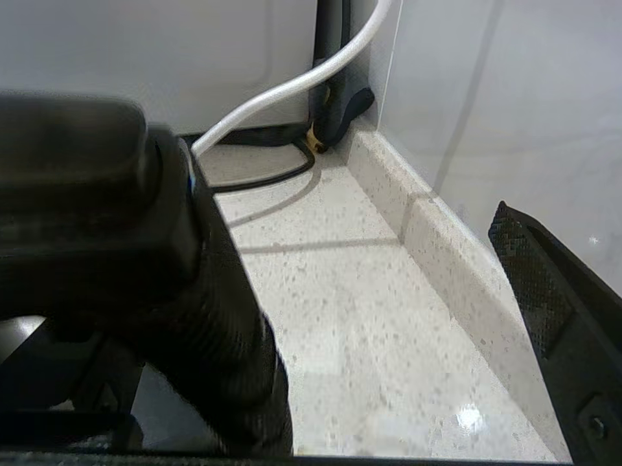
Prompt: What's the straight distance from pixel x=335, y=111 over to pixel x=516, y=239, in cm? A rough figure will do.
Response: 29cm

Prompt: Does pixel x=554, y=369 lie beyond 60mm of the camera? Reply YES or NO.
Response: YES

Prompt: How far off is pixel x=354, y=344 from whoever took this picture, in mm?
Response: 253mm

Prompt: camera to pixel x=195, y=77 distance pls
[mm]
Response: 335mm

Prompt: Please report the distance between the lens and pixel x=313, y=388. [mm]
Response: 231mm

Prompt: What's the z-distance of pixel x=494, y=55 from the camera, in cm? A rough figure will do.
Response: 22cm

